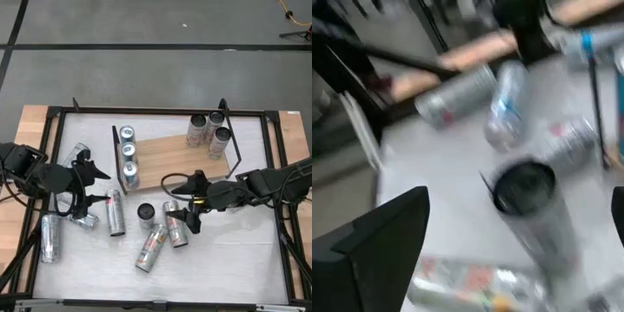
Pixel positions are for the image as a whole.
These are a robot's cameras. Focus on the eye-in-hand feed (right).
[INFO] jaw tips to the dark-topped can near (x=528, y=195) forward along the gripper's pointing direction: 0.10 m
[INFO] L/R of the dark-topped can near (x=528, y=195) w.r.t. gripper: Right
